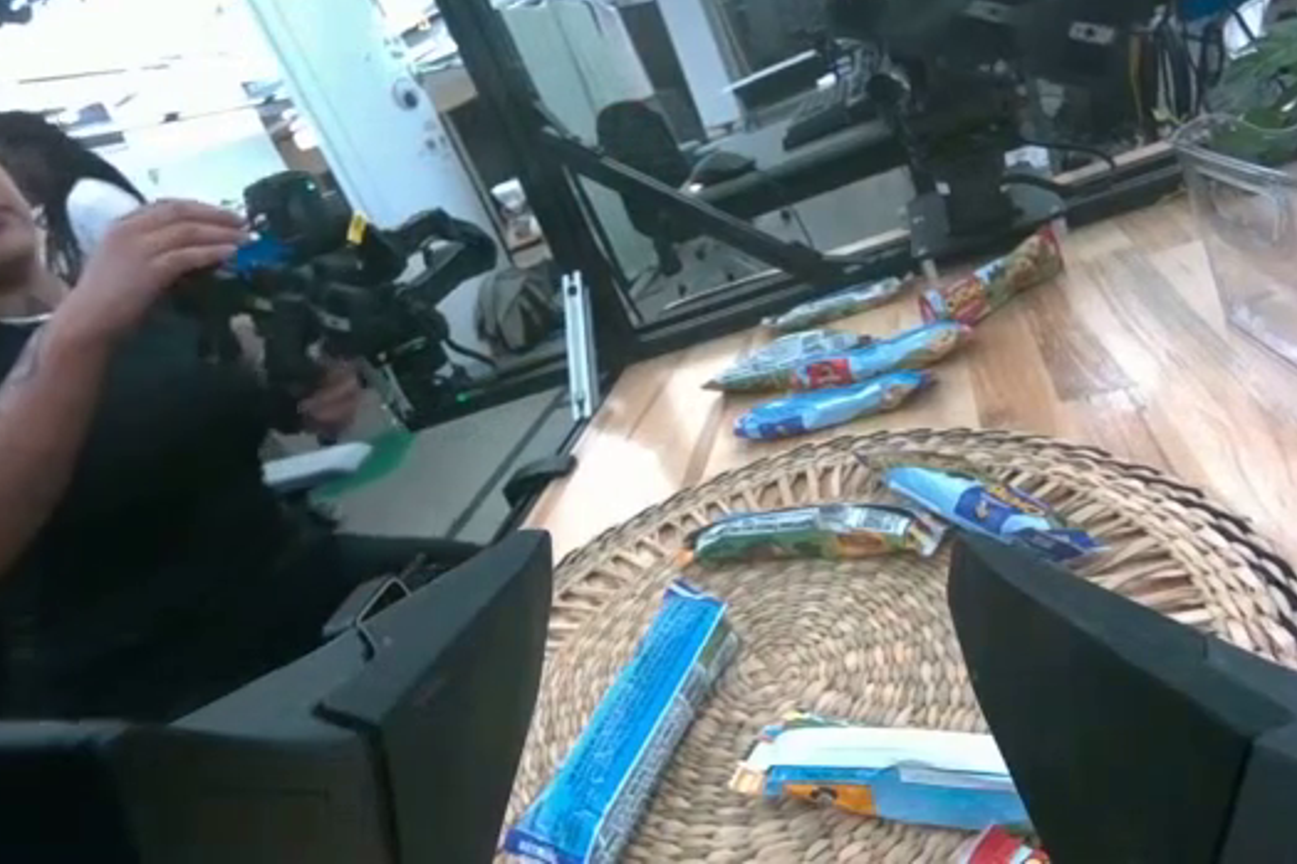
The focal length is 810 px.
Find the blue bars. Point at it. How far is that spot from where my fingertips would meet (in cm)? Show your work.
Where the fingertips would meet: pixel (750, 558), depth ~ 10.9 cm
Blue bars: pixel (622, 714), depth ~ 30.6 cm
Forward = object depth - fingertip depth = 30.6 - 10.9 = 19.7 cm
Right of the fingertips ~ -3.0 cm
Down from the fingertips ~ 9.3 cm
Distance = sqrt(forward**2 + right**2 + down**2) = sqrt(19.7**2 + (-3.0)**2 + 9.3**2) = 22.0 cm
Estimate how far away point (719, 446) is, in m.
0.570
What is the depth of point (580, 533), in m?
0.528
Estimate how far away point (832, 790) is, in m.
0.260
